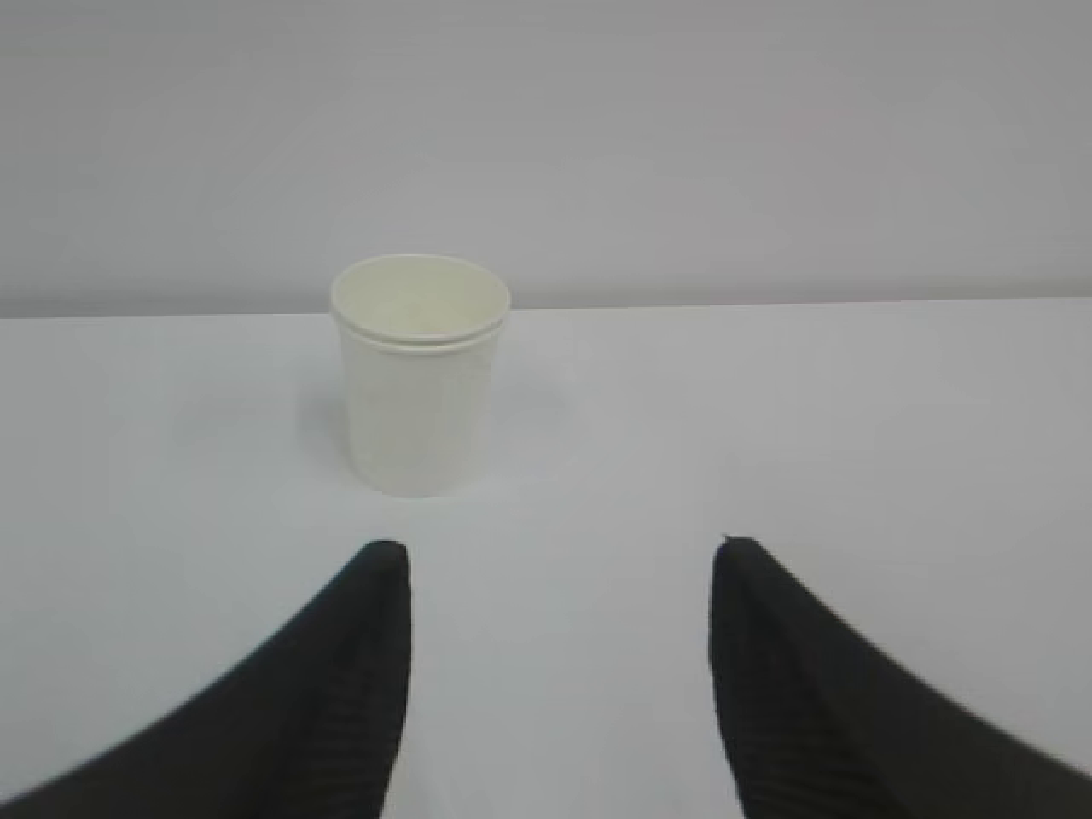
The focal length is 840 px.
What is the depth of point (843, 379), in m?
0.490
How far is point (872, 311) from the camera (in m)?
0.574
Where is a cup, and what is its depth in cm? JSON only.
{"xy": [420, 374], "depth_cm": 31.6}
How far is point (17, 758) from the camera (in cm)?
24.3
